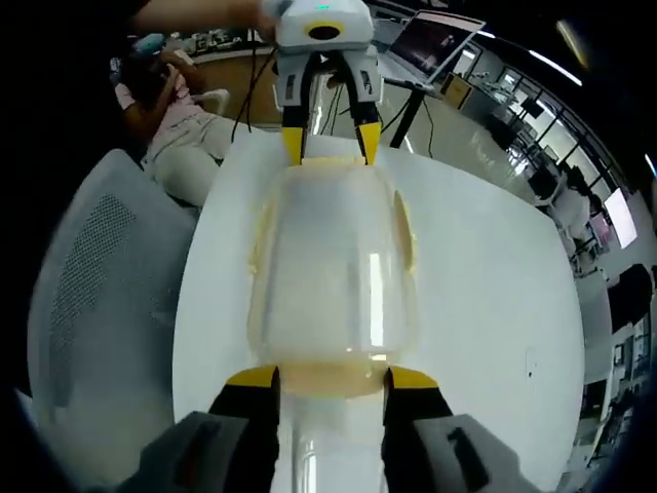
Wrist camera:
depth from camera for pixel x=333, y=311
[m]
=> It's about 0.137 meters away.
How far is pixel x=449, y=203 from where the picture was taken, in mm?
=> Close to 367 millimeters.
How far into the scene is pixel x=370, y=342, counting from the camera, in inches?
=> 5.1 inches, roughly.
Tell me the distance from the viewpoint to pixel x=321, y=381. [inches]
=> About 4.6 inches.
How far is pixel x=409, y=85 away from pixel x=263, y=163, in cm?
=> Close to 34.4 centimeters.
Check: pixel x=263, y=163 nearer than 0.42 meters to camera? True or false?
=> True
